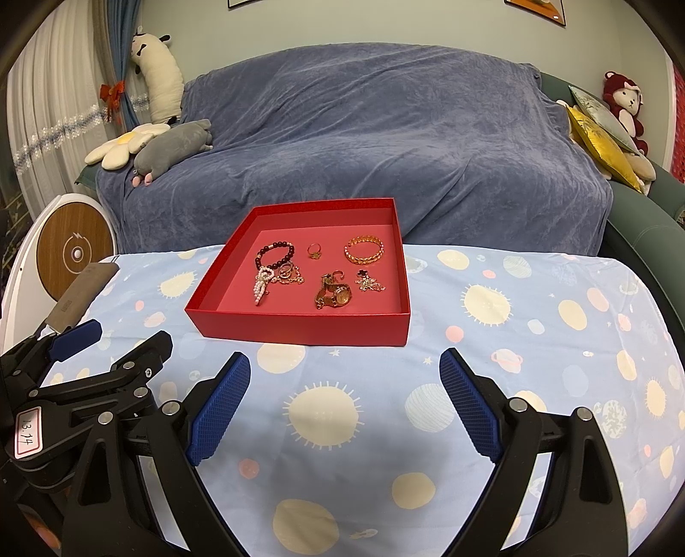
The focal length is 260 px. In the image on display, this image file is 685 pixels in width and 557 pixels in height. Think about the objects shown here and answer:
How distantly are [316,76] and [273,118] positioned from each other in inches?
10.95

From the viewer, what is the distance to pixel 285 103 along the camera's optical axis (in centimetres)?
97.5

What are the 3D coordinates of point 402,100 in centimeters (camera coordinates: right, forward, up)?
(25.2, 90.9, 74.6)

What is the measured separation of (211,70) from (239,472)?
1.880 m

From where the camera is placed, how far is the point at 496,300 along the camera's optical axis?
0.948 ft

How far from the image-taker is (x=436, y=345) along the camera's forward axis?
253 mm

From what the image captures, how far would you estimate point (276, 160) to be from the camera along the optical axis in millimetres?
791

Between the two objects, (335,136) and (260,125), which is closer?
(335,136)

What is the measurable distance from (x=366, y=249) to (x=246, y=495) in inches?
13.38

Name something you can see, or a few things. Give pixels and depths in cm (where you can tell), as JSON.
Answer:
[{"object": "gold bangle", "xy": [364, 250]}, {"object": "brown phone-like slab", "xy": [79, 296]}, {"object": "small gold brooch", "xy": [368, 282], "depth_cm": 32.6}, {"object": "small ring", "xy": [314, 250]}, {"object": "gold watch", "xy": [335, 293], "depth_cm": 29.7}, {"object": "shallow red box", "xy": [299, 327], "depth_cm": 24.7}]

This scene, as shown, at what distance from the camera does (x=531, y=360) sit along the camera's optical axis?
220 millimetres

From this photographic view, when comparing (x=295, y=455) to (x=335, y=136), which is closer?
(x=295, y=455)

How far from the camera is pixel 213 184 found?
31.29 inches

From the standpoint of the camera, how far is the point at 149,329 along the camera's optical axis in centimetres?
29.1

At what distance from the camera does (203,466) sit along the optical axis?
0.550 feet

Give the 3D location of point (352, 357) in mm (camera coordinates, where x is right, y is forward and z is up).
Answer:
(10, 252, -78)

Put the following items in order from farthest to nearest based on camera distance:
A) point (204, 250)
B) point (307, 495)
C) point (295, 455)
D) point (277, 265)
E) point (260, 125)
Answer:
point (260, 125) > point (204, 250) > point (277, 265) > point (295, 455) > point (307, 495)

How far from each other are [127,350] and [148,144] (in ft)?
3.557
